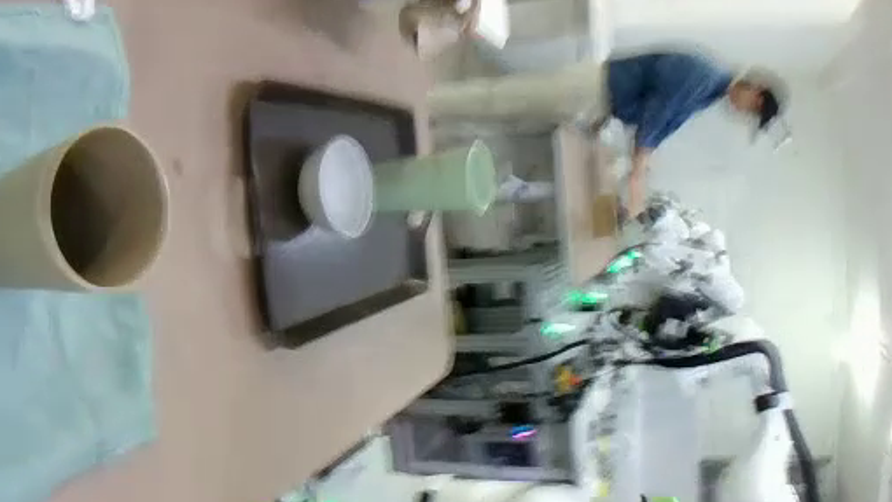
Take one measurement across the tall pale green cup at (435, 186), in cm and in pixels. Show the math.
Real span ~ 7.4 cm
Edge pixels: (435, 153), (435, 210)
Span in the image = 210 - 153 = 57 px
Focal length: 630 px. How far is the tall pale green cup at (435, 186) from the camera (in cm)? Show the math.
Distance from the camera = focal length * real span / span in the image = 630 * 7.4 / 57 = 81.8 cm
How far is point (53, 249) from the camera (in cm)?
24.6
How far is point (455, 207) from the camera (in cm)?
79.3
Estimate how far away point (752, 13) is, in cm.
383.5
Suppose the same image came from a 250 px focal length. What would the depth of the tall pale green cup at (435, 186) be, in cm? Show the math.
Distance from the camera = focal length * real span / span in the image = 250 * 7.4 / 57 = 32.5 cm
